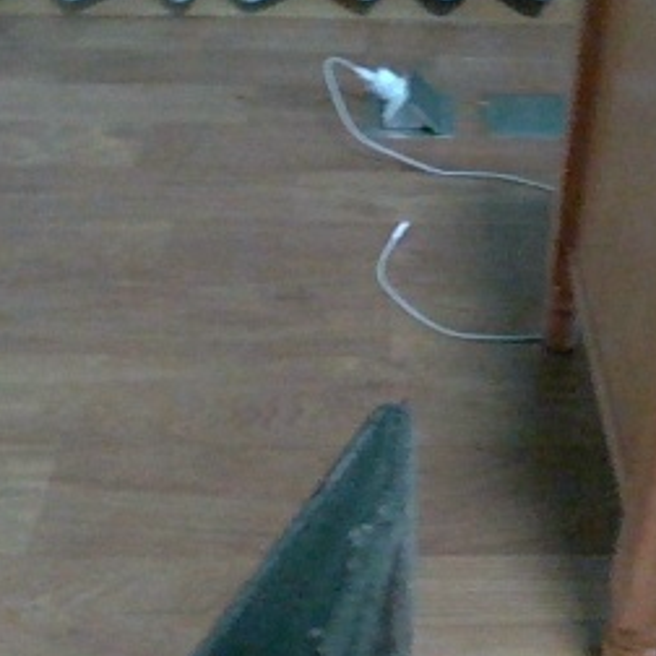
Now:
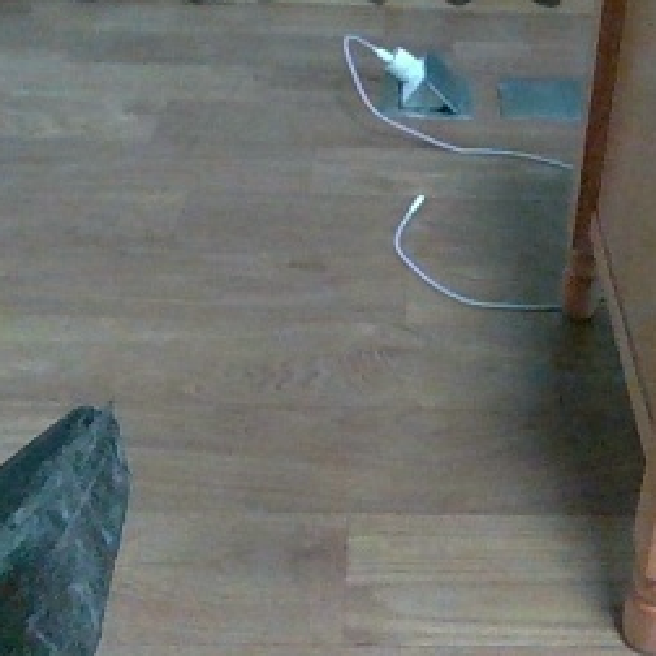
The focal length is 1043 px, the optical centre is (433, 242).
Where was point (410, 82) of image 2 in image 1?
[392, 101]
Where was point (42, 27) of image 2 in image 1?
[26, 45]
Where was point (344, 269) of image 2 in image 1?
[329, 300]
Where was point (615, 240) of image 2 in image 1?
[593, 283]
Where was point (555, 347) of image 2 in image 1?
[537, 379]
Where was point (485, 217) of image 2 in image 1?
[468, 242]
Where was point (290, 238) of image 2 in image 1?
[274, 267]
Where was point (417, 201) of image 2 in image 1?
[400, 228]
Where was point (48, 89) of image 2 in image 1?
[31, 112]
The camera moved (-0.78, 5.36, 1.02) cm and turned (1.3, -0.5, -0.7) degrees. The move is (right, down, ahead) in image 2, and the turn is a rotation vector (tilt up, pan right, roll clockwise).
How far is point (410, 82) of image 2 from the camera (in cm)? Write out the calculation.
Match in image 1: (392, 101)
Lens distortion: small
With the camera's turn undone = (392, 101) rotated by (-1.3, 0.5, 0.7) degrees = (403, 125)
Disparity in y = 125 − 82 = 43 px
Pixels from centre = 125 − 242 = -117 px
Depth = (focal length × move down − pixels from centre × move ahead) ÷ disparity = (1043 × 5.36 − (-117) × 1.02) ÷ 43 = (5590.48 − (-119.34)) ÷ 43 = 5709.82 ÷ 43 = 132.8 cm
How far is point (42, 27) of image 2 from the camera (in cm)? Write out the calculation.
Match in image 1: (26, 45)
Lens distortion: small
With the camera's turn undone = (26, 45) rotated by (-1.3, 0.5, 0.7) degrees = (40, 65)
Disparity in y = 65 − 27 = 38 px
Pixels from centre = 65 − 242 = -177 px
Depth = (focal length × move down − pixels from centre × move ahead) ÷ disparity = (1043 × 5.36 − (-177) × 1.02) ÷ 38 = (5590.48 − (-180.54)) ÷ 38 = 5771.02 ÷ 38 = 151.9 cm
